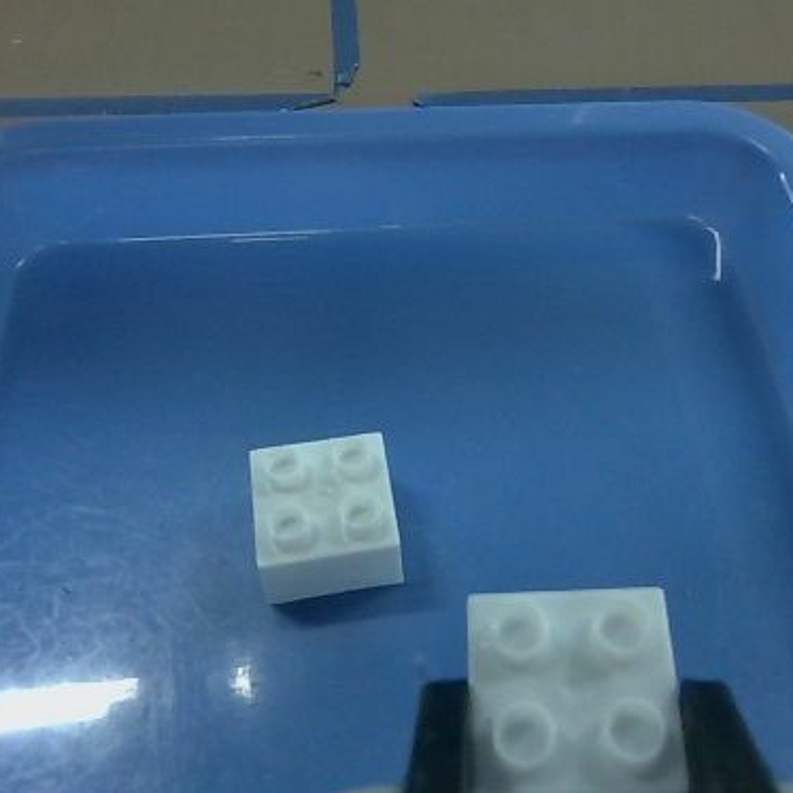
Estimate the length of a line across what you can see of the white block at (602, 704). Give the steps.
True size ≈ 3.1 cm
Edge pixels: (472, 712), (674, 701)
Size in pixels = √((674 - 472)² + (712 - 701)²) = 202 px
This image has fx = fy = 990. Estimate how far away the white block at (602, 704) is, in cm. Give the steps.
Depth = focal length × true size / size in pixels = 990 × 3.1 / 202 = 15.2 cm
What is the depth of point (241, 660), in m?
0.23
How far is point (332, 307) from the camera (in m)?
0.29
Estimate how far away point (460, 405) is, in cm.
27.4
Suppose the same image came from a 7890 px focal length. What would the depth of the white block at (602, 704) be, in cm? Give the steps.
Depth = focal length × true size / size in pixels = 7890 × 3.1 / 202 = 121.1 cm
